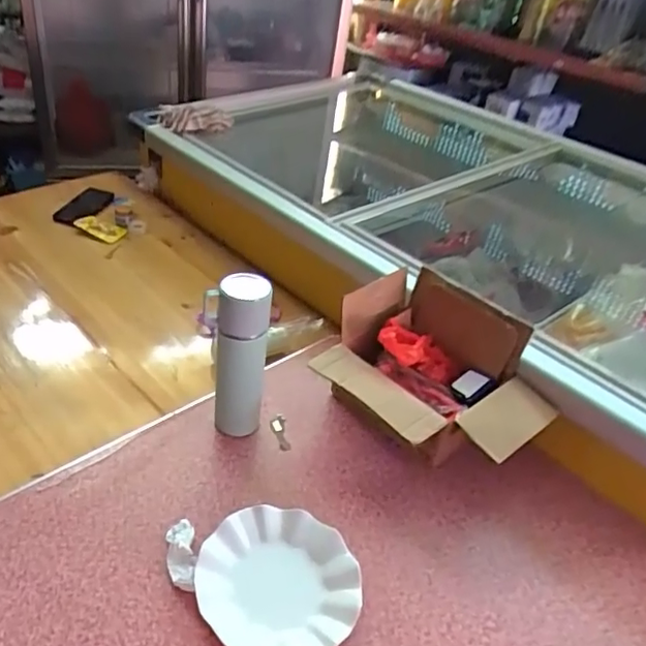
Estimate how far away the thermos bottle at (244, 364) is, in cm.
79.9
